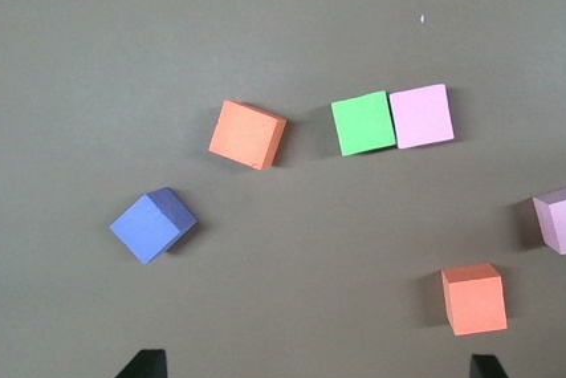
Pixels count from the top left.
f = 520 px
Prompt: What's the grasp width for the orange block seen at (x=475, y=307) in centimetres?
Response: approx. 6.4 cm

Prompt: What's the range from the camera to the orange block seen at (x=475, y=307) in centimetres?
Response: approx. 58.0 cm

